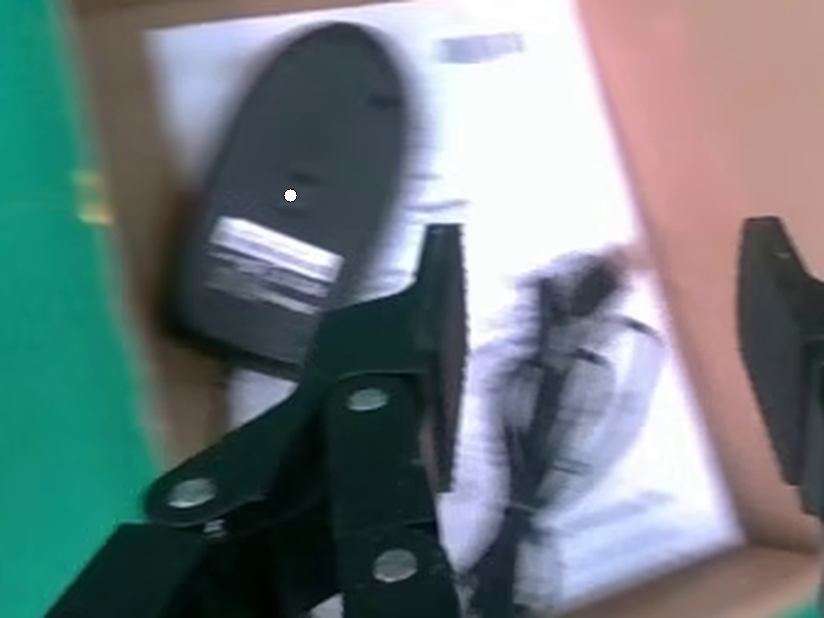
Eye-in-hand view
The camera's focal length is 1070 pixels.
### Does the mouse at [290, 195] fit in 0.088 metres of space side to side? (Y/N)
Y

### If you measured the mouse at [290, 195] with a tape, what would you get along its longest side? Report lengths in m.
That's around 0.106 metres.

